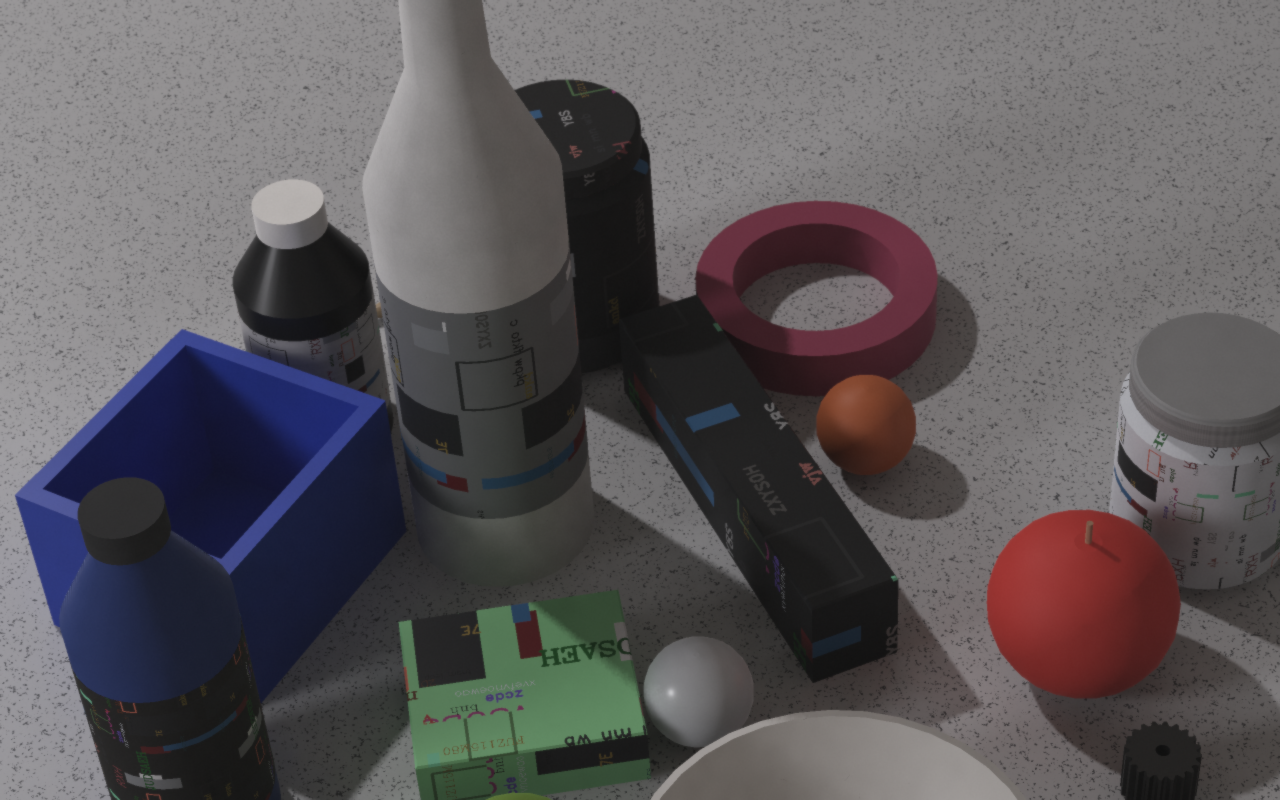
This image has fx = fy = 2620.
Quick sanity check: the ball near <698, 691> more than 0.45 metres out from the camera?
yes
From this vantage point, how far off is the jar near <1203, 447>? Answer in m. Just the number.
1.014
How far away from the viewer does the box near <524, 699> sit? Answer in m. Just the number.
1.007
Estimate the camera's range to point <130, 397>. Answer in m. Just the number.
1.076
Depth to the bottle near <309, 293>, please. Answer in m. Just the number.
1.087
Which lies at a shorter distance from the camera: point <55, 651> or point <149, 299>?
point <55, 651>
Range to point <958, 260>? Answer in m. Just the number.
1.230
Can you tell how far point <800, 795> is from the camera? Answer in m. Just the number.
0.978
